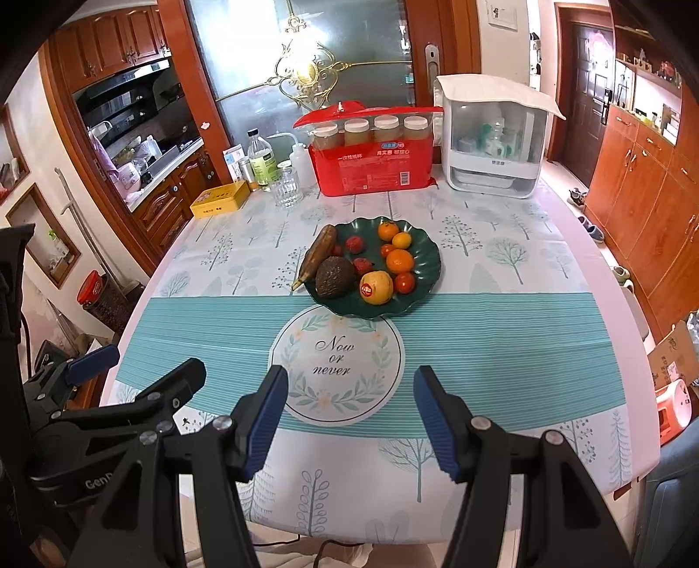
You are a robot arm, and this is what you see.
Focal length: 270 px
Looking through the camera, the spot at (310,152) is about 55.4 centimeters away.
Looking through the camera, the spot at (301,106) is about 63.2 centimeters away.
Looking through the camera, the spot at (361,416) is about 32.7 centimeters away.
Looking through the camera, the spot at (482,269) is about 44.3 centimeters away.
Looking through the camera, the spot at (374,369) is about 36.5 centimeters away.
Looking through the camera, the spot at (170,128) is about 148.3 centimeters away.
